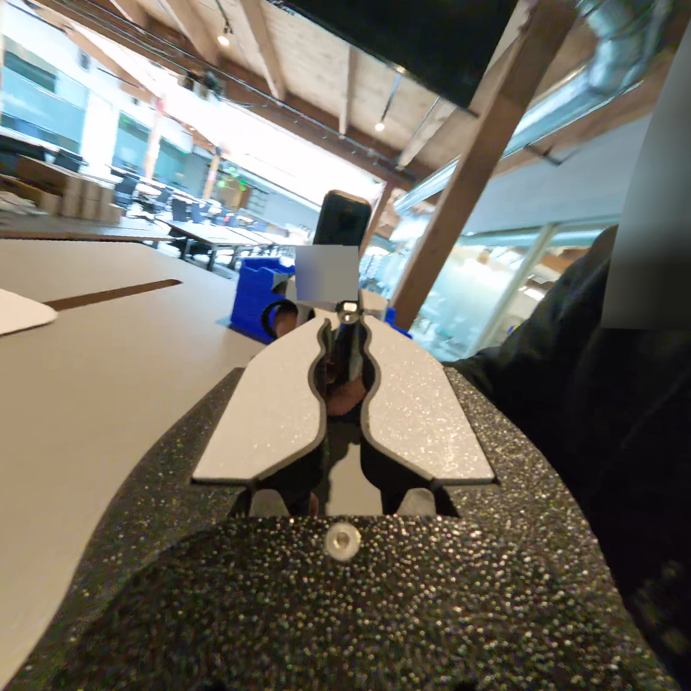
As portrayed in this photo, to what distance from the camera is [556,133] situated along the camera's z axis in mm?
3029

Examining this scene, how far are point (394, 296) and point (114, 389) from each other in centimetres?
179.5

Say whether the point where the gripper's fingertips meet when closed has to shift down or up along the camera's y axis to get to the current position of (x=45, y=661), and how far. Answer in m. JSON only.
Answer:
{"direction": "down", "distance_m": 0.054}

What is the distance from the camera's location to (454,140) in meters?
4.071

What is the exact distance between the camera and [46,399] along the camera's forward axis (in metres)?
0.198

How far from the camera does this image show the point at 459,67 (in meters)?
1.670

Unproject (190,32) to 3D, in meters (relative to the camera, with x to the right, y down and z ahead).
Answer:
(-2.246, -4.542, 4.203)

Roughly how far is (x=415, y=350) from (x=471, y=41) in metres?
2.381

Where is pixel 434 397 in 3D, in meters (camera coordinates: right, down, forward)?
(0.026, 0.015, 0.086)

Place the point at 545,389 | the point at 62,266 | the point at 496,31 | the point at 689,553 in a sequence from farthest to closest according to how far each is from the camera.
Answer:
the point at 496,31 > the point at 62,266 > the point at 545,389 > the point at 689,553

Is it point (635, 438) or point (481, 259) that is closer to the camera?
point (635, 438)

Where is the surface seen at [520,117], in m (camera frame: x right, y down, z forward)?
(0.950, -1.240, 1.576)

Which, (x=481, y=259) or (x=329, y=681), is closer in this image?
(x=329, y=681)

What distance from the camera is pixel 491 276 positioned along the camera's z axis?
404.8 cm

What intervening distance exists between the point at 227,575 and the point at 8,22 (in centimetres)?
843.5

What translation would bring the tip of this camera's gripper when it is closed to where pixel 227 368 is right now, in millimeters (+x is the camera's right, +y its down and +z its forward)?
(-135, 36, 188)

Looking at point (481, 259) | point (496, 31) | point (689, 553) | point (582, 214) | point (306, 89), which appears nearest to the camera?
point (689, 553)

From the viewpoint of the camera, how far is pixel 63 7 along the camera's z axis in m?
4.325

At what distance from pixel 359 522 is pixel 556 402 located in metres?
0.374

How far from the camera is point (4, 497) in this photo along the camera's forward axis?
0.140 metres

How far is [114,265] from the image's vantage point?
0.466m

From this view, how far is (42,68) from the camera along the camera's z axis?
4.807 m

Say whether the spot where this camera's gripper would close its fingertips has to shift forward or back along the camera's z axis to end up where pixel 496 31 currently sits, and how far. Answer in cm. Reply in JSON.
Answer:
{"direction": "forward", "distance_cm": 146.0}

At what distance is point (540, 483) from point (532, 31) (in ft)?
7.653

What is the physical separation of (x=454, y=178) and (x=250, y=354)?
1.790m

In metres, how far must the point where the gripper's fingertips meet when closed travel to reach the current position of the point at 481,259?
4.864

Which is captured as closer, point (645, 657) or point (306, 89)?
point (645, 657)
